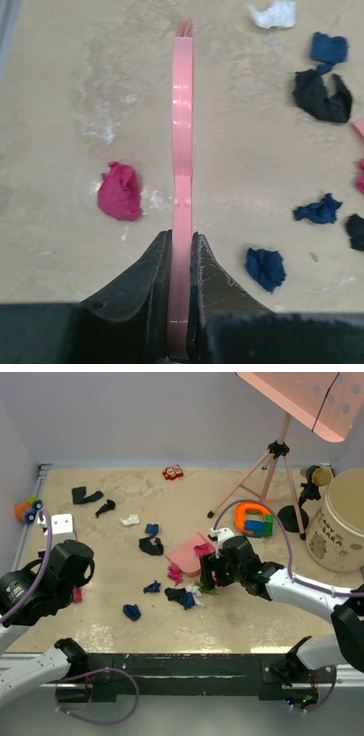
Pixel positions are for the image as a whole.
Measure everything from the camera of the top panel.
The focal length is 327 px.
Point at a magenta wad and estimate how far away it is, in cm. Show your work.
Position in the image: (119, 192)
Opposite edges: (119, 162), (119, 220)
Size in the image = 220 − 162 = 58 px
Actual size ≈ 6.7 cm
Depth = focal length × actual size / size in the image = 327 × 6.7 / 58 = 37.8 cm
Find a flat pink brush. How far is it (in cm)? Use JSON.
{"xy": [183, 136], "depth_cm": 12.8}
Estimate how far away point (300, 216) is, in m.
0.401
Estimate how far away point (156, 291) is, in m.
0.083
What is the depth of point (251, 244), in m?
0.404
